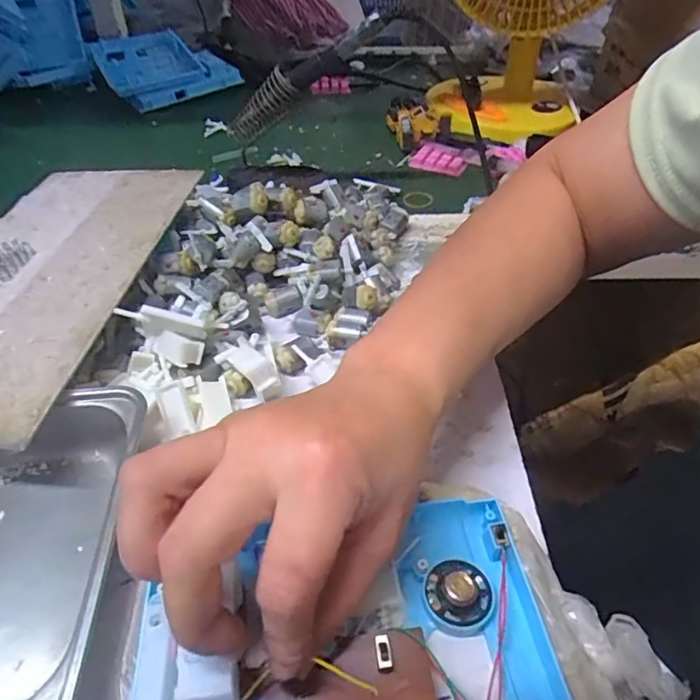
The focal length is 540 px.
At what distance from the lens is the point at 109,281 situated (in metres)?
0.374

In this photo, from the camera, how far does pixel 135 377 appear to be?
354 millimetres

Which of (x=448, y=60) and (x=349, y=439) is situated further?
(x=448, y=60)

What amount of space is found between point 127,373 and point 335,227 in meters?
0.202

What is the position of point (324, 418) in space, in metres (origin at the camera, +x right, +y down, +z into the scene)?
(-0.009, 0.024, 0.192)

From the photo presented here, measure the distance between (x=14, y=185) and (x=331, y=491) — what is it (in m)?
0.673

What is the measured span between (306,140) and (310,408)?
539mm

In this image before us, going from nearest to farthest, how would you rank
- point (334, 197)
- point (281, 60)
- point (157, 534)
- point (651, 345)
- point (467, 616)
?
point (157, 534)
point (467, 616)
point (334, 197)
point (651, 345)
point (281, 60)

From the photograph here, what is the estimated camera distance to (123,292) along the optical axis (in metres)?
0.369

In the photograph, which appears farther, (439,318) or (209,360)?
(209,360)

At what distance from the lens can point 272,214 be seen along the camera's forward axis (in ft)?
1.507

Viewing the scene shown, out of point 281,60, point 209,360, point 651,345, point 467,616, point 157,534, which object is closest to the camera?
point 157,534

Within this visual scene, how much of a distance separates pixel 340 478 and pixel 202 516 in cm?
4.5

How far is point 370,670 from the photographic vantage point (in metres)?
0.210

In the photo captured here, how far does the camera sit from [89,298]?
0.361 metres

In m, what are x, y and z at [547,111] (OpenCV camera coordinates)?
(0.244, -0.295, 0.669)

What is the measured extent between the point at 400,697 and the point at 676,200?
0.863 ft

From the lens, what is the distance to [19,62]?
0.762m

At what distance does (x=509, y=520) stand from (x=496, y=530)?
0.015 metres

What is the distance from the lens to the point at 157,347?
363 mm

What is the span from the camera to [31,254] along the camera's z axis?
1.316 ft

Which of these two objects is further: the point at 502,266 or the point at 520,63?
the point at 520,63

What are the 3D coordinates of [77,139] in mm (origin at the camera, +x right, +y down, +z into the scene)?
(-361, -280, 718)
